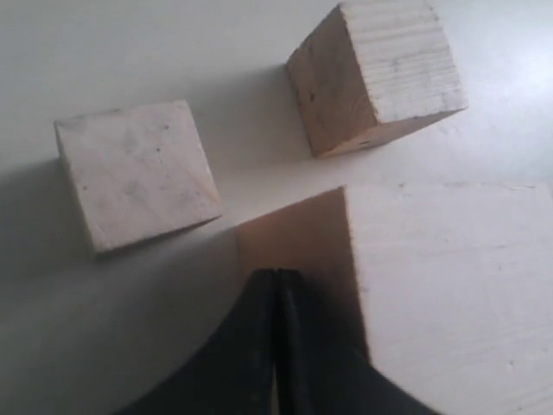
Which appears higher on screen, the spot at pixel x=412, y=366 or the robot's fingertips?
The robot's fingertips
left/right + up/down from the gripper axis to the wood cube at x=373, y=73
Right 3.5 centimeters, up 5.6 centimeters
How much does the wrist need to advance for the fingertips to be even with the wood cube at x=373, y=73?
Roughly 6.1 centimeters
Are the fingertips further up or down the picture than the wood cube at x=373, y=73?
Down
